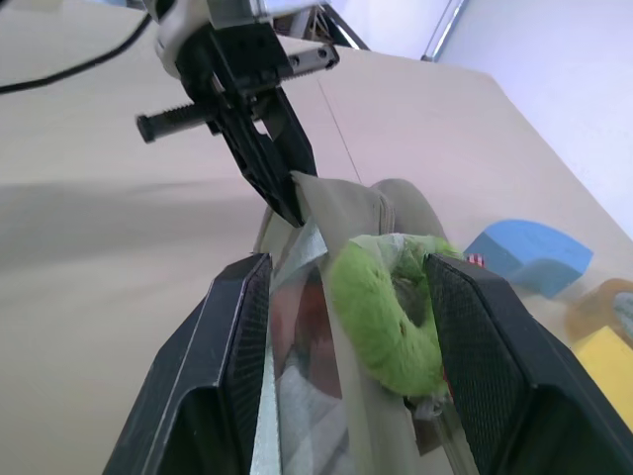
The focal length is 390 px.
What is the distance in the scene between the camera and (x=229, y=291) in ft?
0.246

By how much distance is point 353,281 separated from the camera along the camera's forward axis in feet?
0.356

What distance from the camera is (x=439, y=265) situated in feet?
0.311

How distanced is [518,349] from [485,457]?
0.074 feet

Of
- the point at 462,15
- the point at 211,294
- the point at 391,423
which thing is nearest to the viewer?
the point at 211,294

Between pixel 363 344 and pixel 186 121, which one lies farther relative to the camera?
pixel 186 121

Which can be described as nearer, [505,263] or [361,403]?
[361,403]

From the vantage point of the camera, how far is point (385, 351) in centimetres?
10.5

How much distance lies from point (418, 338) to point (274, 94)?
15.1 centimetres

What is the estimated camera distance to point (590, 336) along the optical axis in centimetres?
33.6

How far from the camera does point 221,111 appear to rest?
7.72 inches

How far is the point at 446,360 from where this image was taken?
8.7 cm

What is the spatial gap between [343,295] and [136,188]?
0.307 meters

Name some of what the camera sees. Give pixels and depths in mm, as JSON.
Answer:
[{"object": "green plush keychain", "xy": [381, 315], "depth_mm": 105}]

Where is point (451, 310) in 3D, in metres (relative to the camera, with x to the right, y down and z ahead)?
(0.030, 0.016, 0.085)

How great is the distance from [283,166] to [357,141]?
32.7 centimetres

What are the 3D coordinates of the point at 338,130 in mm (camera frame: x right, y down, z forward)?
(35, -140, 512)

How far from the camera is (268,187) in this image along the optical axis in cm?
20.1
